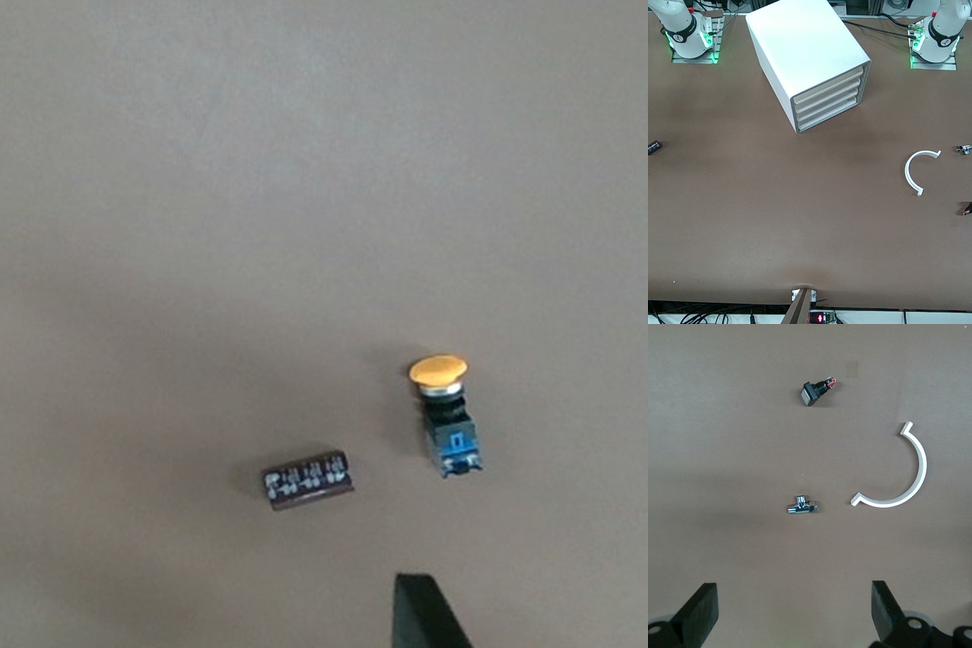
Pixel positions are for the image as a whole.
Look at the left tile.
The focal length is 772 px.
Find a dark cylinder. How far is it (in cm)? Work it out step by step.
Position in the image: (306, 478)
Edges: (266, 491), (349, 469)
Span in the image = √((349 - 266)² + (491 - 469)²) = 86 px
Actual span ≈ 6.2 cm
Distance = focal length × actual span / span in the image = 772 × 6.2 / 86 = 55.7 cm
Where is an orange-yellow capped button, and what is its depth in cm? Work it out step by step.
Position in the image: (443, 412)
Edges: (435, 357), (453, 473)
Span in the image = √((453 - 435)² + (473 - 357)²) = 117 px
Actual span ≈ 8.2 cm
Distance = focal length × actual span / span in the image = 772 × 8.2 / 117 = 54.1 cm
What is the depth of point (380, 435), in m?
0.570
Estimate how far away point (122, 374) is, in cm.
56.9
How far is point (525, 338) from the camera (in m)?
0.555
